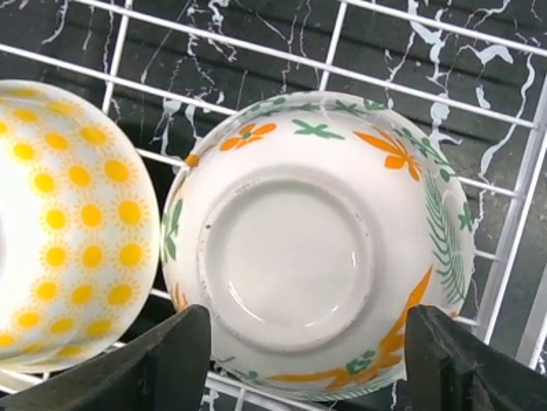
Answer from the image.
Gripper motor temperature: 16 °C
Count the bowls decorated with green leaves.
There is one bowl decorated with green leaves.
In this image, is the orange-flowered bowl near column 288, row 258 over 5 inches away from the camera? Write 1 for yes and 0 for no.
1
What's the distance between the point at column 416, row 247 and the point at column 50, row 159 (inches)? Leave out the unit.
5.0
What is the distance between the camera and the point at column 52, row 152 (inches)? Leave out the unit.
7.7
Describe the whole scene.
An upturned white bowl with orange flowers and green leaves sits on a white wire rack, next to a white dish covered in yellow sun-like dots. Beneath the rack is a dark surface with white marble-like veins. Two dark gripper fingers reach in from the bottom of the view.
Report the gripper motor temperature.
The gripper motor temperature is 16 °C.
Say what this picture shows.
Two patterned pieces of white dishware rest on a white wire rack, with dark gripper fingers at the bottom edge of the view.
